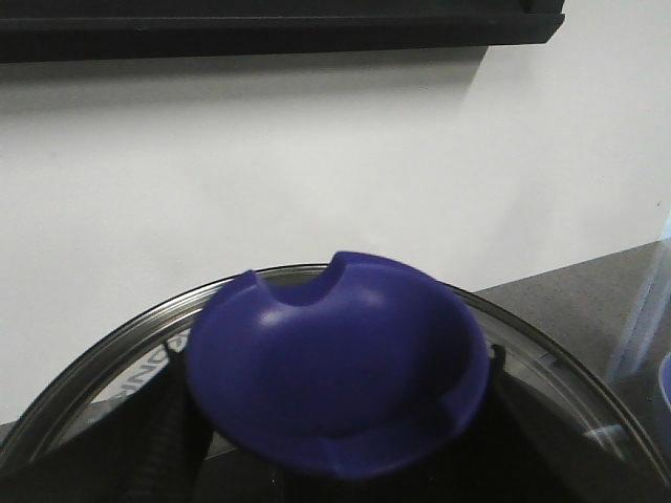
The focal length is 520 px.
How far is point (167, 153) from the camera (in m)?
0.389
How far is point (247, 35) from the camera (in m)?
0.323
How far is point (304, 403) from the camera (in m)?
0.101
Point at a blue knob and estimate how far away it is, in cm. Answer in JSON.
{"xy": [343, 374], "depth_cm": 10.5}
